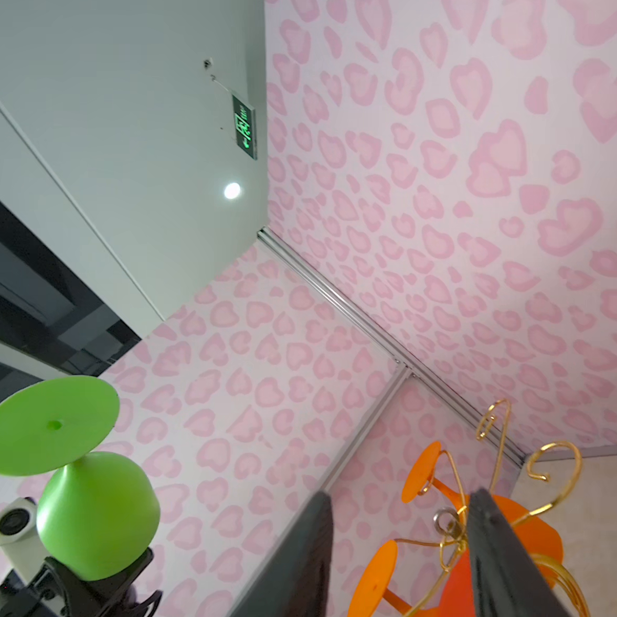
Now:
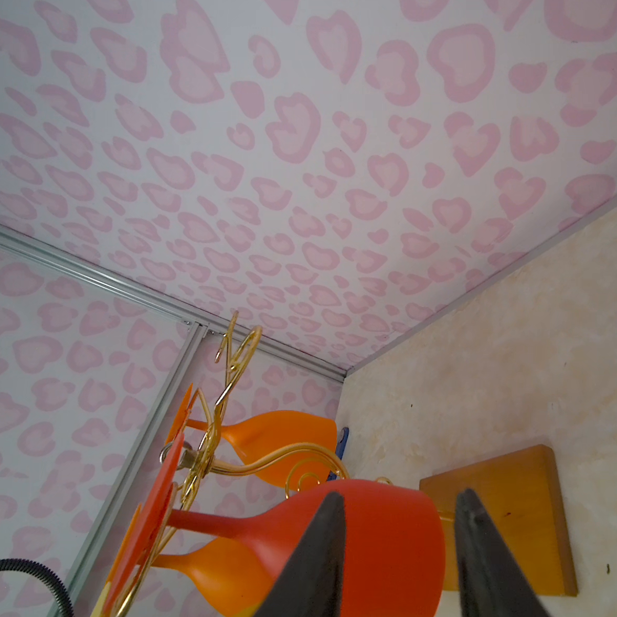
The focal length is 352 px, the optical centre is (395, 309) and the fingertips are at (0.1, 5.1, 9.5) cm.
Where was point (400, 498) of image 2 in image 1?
out of view
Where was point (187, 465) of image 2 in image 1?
[454, 536]
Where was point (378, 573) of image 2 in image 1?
out of view
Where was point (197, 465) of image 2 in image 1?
[461, 538]
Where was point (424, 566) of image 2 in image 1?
out of view
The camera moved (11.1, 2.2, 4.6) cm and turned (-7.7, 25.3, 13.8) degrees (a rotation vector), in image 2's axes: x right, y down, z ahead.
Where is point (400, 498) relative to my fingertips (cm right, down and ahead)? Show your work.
In image 1: out of view, so can't triangulate
Depth ≈ 23.9 cm
Right of the camera ≈ 0.4 cm
Down from the camera ≈ 11.9 cm
Offset = (right, down, depth) - fingertips = (0.4, 11.9, 23.9) - (0.1, 5.1, 9.5) = (0.3, 6.8, 14.4) cm
Between the fingers? no
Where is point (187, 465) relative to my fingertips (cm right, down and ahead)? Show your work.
In image 1: (454, 536)
Lens distortion: small
With the camera's turn undone = (454, 536) rotated by (7.7, -25.3, -13.8) degrees = (342, 472)
Disparity in x = 342 - 187 = 155 px
Pixels from centre = 342 - 395 = -53 px
Depth = (focal length * move right - pixels from centre * move ahead) / disparity = (352 * 11.1 - (-53) * 4.6) / 155 = (3907.2 - (-243.8)) / 155 = 4151 / 155 = 26.8 cm
Right of the camera ≈ -15.8 cm
Down from the camera ≈ 11.1 cm
Offset = (right, down, depth) - fingertips = (-15.8, 11.1, 26.8) - (0.1, 5.1, 9.5) = (-15.9, 6.0, 17.3) cm
Between the fingers? no
